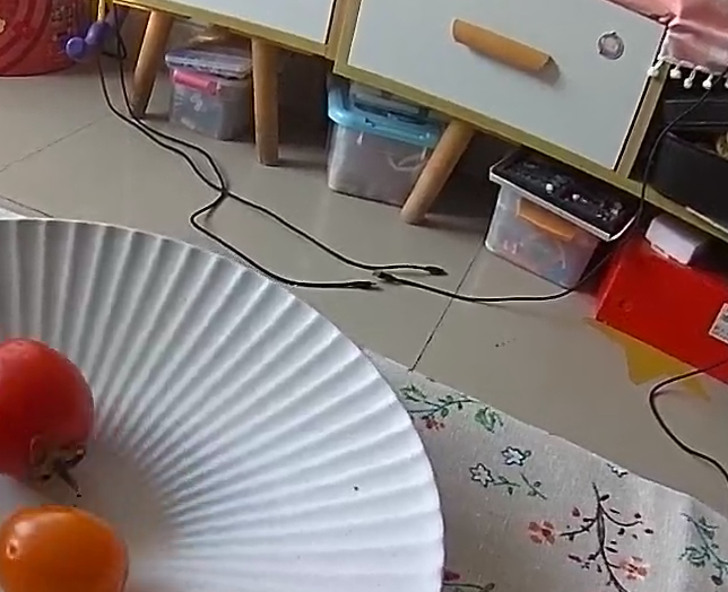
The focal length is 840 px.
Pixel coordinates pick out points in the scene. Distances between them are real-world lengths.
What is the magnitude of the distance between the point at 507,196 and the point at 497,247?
76 mm

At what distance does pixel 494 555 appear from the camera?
10.19 inches

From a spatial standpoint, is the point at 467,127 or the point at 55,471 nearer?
the point at 55,471

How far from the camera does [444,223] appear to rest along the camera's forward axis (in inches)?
46.70

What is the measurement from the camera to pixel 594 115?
978 mm

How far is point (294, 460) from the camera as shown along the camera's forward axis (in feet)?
0.785

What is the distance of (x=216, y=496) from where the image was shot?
23.4 centimetres

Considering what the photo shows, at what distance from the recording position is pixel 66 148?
3.649ft

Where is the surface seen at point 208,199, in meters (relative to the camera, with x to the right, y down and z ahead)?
(-0.198, -0.127, 1.080)

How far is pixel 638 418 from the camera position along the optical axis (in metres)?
0.948

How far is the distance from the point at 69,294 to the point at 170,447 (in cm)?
6.3

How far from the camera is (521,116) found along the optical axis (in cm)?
101.4

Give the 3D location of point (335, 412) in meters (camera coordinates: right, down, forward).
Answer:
(-0.008, 0.034, 0.248)

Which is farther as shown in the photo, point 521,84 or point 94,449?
point 521,84

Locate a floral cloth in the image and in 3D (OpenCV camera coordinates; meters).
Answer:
(618, 575), at (0.090, 0.089, 0.265)

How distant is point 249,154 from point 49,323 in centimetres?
98.2

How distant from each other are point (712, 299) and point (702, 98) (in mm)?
255

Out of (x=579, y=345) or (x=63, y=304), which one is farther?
(x=579, y=345)
